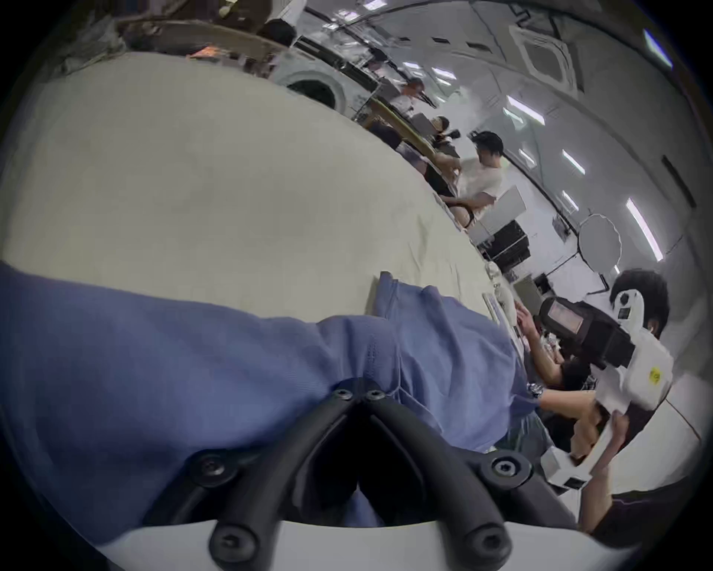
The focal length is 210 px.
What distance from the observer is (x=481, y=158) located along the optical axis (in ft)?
4.10

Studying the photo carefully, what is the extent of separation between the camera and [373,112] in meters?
1.06

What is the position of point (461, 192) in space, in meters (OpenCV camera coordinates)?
(0.796, -0.721, 1.393)

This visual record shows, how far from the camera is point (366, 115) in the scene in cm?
107.0

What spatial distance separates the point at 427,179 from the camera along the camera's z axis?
4.971ft

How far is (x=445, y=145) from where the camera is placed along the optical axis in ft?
6.00

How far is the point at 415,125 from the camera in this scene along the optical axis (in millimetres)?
1462

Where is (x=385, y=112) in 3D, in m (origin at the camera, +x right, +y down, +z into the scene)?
(0.179, -1.094, 1.034)

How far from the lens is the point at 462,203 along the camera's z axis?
1323mm

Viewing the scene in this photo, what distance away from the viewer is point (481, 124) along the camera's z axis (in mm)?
4561

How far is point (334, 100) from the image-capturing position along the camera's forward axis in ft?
3.05
